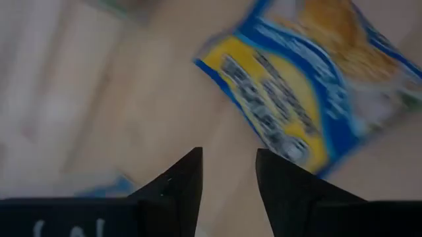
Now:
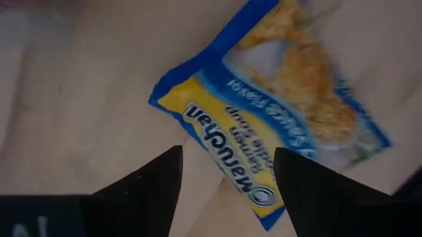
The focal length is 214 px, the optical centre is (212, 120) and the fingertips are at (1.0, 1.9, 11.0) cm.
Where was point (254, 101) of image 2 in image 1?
[281, 42]
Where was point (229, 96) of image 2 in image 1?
[257, 40]
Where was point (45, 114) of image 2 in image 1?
[119, 84]
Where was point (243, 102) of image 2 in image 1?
[270, 44]
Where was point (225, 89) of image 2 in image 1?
[253, 34]
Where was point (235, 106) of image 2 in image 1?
[263, 50]
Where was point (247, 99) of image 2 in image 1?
[274, 40]
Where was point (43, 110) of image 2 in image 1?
[119, 80]
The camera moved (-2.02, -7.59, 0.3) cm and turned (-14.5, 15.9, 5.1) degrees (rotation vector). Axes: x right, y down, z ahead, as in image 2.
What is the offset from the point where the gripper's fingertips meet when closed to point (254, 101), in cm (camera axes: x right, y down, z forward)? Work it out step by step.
Match in image 1: (281, 42)
Lens distortion: small
With the camera's turn undone = (281, 42) rotated by (14.5, -15.9, -5.1) degrees = (214, -26)
Disparity in y = -26 - 101 = -127 px
Pixels from centre = -26 - 120 = -146 px
Depth = (focal length * move down - pixels from centre * move ahead) / disparity = (214 * (-7.59) - (-146) * 0.3) / (-127) = (-1624.26 - (-43.8)) / (-127) = -1580.46 / (-127) = 12.4 cm
Right of the camera = (x - centre x) * depth / focal length = (254 - 212) * 12.4 / 214 = 2.4 cm
Down from the camera = (y - centre y) * depth / focal length = (101 - 120) * 12.4 / 214 = -1.1 cm
Offset = (right, down, depth) - fingertips = (2.4, -1.1, 12.4) - (1.0, 1.9, 11.0) = (1.4, -3.0, 1.4) cm
Between the fingers? no
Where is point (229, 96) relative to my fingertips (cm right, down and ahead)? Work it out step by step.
Match in image 1: (257, 40)
Lens distortion: small
With the camera's turn undone = (257, 40) rotated by (14.5, -15.9, -5.1) degrees = (188, -30)
Disparity in y = -30 - 96 = -126 px
Pixels from centre = -30 - 120 = -150 px
Depth = (focal length * move down - pixels from centre * move ahead) / disparity = (214 * (-7.59) - (-150) * 0.3) / (-126) = (-1624.26 - (-45)) / (-126) = -1579.26 / (-126) = 12.5 cm
Right of the camera = (x - centre x) * depth / focal length = (229 - 212) * 12.5 / 214 = 1.0 cm
Down from the camera = (y - centre y) * depth / focal length = (96 - 120) * 12.5 / 214 = -1.4 cm
Offset = (right, down, depth) - fingertips = (1.0, -1.4, 12.5) - (1.0, 1.9, 11.0) = (0.0, -3.3, 1.5) cm
Between the fingers? no
